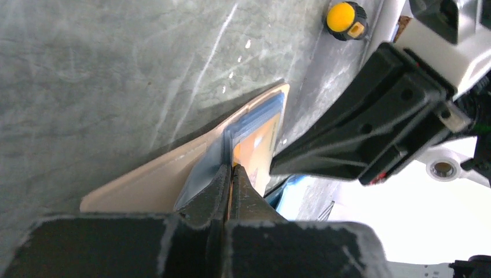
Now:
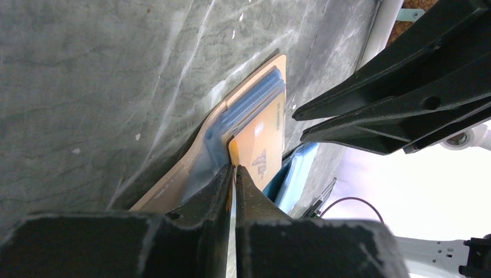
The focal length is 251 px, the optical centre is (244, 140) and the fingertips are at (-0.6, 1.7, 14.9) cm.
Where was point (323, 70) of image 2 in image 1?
[314, 106]
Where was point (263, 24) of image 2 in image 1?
[252, 77]
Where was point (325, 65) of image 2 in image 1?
[315, 102]
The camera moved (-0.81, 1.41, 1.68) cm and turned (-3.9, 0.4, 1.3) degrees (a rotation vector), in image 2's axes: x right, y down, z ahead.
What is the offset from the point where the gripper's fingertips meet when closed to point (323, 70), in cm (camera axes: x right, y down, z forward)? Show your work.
Same point in image 1: (314, 106)
Lens distortion: small
With the camera's turn undone = (314, 106) rotated by (3.9, -0.4, -1.3) degrees = (312, 87)
Parallax in y = 87 − 70 = 17 px
Pixels from centre = 87 − 140 = -53 px
Depth = (focal length × move down − pixels from centre × move ahead) / parallax = (251 × 1.41 − (-53) × 1.68) / 17 = (353.91 − (-89.04)) / 17 = 442.95 / 17 = 26.1 cm
Right of the camera = (x − centre x) × depth / focal length = (323 − 244) × 26.1 / 251 = 8.2 cm
Down from the camera = (y − centre y) × depth / focal length = (70 − 140) × 26.1 / 251 = -7.3 cm
Offset = (right, down, depth) − fingertips = (8.2, -7.3, 26.1) − (-0.6, 1.7, 14.9) = (8.8, -9.0, 11.2) cm
Between the fingers? no
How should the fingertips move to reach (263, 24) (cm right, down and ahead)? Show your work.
Same point in image 1: (252, 77)
Lens distortion: small
With the camera's turn undone = (252, 77) rotated by (3.9, -0.4, -1.3) degrees = (249, 58)
Parallax in y = 58 − 24 = 34 px
Pixels from centre = 58 − 140 = -82 px
Depth = (focal length × move down − pixels from centre × move ahead) / parallax = (251 × 1.41 − (-82) × 1.68) / 34 = (353.91 − (-137.76)) / 34 = 491.67 / 34 = 14.5 cm
Right of the camera = (x − centre x) × depth / focal length = (263 − 244) × 14.5 / 251 = 1.1 cm
Down from the camera = (y − centre y) × depth / focal length = (24 − 140) × 14.5 / 251 = -6.7 cm
Offset = (right, down, depth) − fingertips = (1.1, -6.7, 14.5) − (-0.6, 1.7, 14.9) = (1.7, -8.4, -0.4) cm
Between the fingers? no
